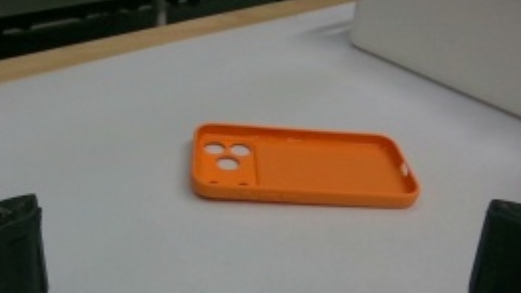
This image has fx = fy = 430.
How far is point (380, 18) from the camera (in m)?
0.440
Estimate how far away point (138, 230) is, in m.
0.258
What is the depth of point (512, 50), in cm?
35.9
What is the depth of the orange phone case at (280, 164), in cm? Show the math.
True size ≈ 15.5 cm
Edge pixels: (192, 159), (411, 172)
Size in the image = sqrt((411 - 192)^2 + (172 - 159)^2) = 219 px
Depth = focal length * true size / size in the image = 430 * 15.5 / 219 = 30.4 cm
